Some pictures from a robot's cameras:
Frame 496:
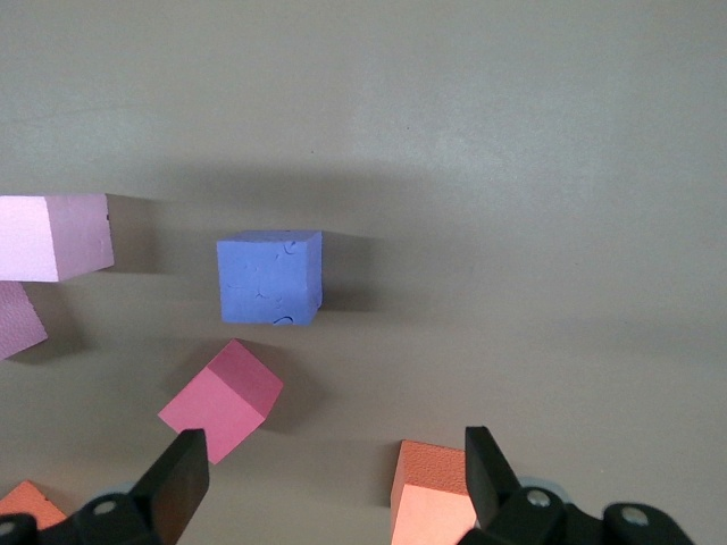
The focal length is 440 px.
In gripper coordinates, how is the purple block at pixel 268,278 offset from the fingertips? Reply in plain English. Travel 5.4 centimetres left, 4.1 centimetres up and 14.3 centimetres forward.
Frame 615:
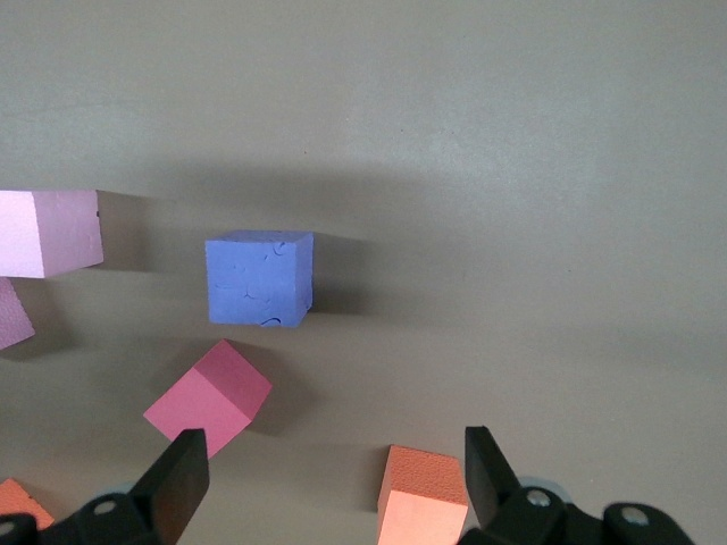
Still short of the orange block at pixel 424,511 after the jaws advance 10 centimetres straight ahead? Yes
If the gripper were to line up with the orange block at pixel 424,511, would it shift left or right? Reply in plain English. Looks like right.
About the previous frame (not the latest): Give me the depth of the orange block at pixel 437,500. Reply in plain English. About 33.2 centimetres.
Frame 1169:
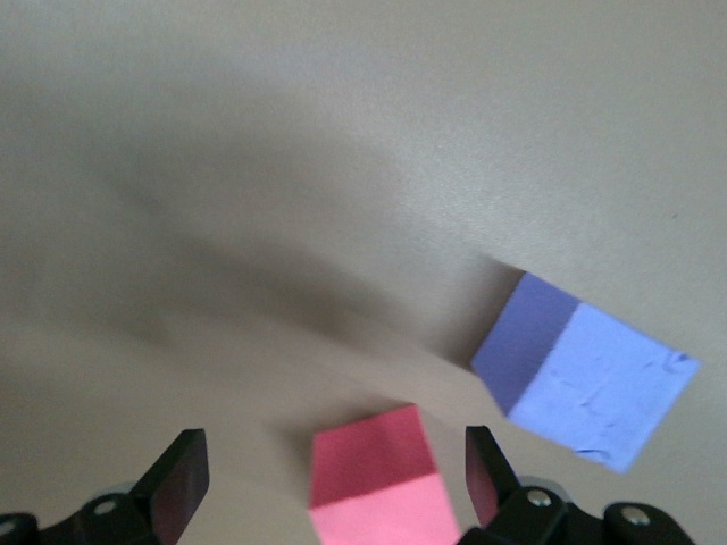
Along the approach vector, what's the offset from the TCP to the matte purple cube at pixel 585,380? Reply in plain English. Close to 1.8 centimetres.
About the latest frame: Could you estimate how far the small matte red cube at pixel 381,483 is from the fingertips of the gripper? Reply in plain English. My estimate: 4.9 centimetres.
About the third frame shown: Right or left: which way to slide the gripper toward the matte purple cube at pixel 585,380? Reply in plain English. My answer: right.
